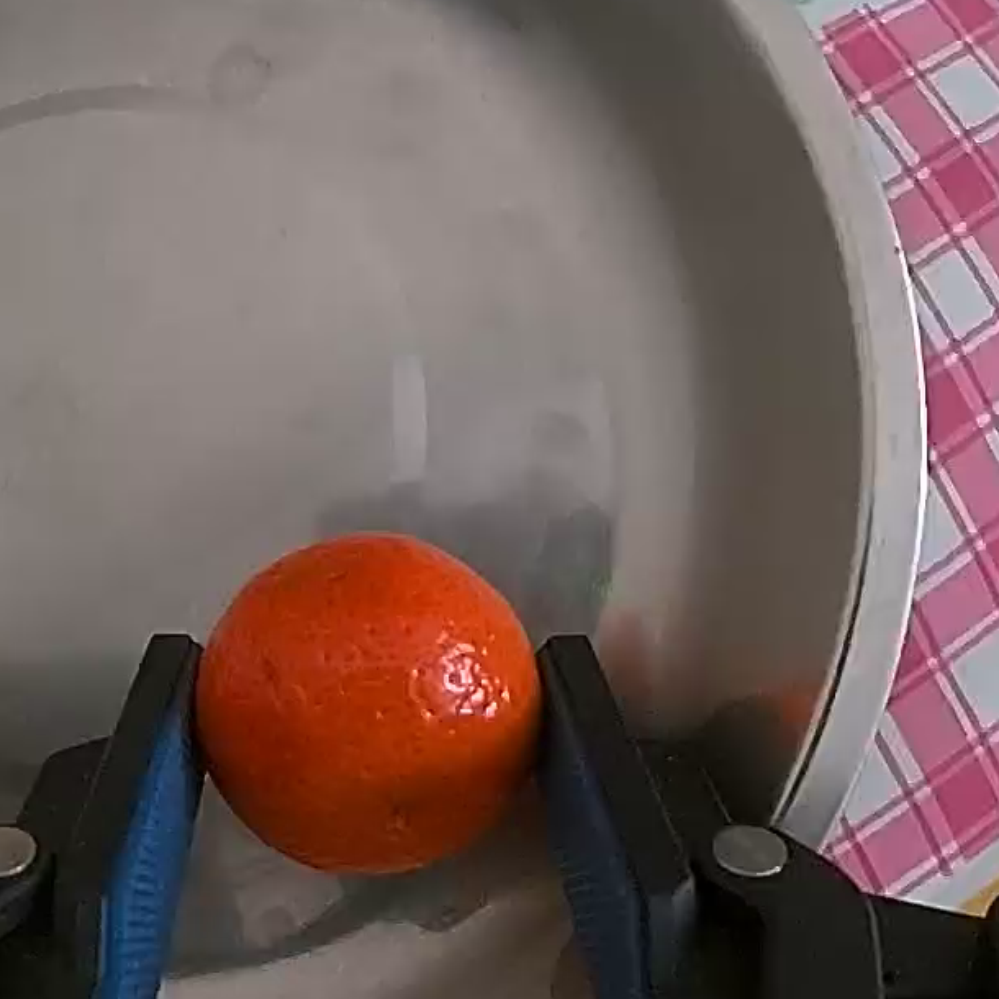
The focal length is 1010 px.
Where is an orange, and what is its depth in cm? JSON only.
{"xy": [367, 703], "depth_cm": 10.2}
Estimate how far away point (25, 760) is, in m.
0.14
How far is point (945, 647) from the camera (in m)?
0.13
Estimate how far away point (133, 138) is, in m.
0.16
